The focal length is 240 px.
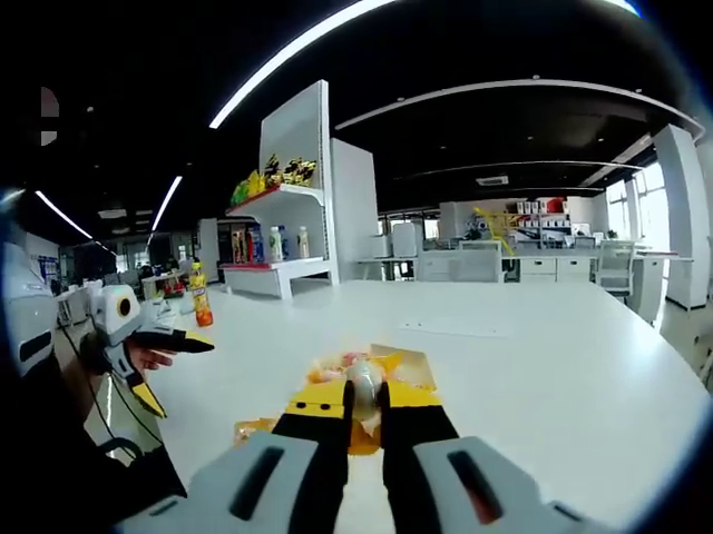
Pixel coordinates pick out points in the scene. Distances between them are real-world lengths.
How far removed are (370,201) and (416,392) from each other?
12.305ft

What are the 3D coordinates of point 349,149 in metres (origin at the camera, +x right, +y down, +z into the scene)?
(-0.265, -1.820, 3.289)

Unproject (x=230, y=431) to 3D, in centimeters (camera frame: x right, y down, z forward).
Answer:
(-18.6, 22.3, 22.0)

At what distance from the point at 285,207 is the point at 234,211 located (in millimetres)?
374

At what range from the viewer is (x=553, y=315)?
497mm

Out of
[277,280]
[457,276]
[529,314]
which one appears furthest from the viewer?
[457,276]

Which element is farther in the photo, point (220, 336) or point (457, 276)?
point (457, 276)

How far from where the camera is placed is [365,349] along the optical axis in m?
0.428

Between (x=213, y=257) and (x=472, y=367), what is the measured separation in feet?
25.396

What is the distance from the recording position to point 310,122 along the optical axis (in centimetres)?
123.0

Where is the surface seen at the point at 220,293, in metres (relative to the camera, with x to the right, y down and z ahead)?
(-0.958, 0.168, 1.316)

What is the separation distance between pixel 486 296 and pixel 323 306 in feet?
2.028

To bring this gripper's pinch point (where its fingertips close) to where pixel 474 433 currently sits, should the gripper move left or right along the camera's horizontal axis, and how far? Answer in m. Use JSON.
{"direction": "right", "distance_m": 0.118}

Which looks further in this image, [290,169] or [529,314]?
[290,169]

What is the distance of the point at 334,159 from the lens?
300.7 cm

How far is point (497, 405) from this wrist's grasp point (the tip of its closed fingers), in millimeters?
247

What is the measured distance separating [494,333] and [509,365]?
0.504ft

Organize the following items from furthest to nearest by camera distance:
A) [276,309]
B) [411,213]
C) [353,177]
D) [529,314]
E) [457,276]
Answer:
1. [411,213]
2. [353,177]
3. [457,276]
4. [276,309]
5. [529,314]

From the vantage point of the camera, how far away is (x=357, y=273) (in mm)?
3267

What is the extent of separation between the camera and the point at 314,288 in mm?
1262

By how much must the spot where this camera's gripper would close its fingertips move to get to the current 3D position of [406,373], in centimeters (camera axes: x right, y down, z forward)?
(5.5, 12.3, 23.6)

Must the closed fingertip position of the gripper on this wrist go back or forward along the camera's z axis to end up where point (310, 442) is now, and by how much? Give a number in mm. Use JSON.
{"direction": "back", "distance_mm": 76}

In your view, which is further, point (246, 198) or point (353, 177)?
point (353, 177)

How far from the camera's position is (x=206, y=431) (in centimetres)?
20.7

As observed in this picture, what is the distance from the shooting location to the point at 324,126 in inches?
47.76

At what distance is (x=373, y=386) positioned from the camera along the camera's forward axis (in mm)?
104

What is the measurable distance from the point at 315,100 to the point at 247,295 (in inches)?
49.78
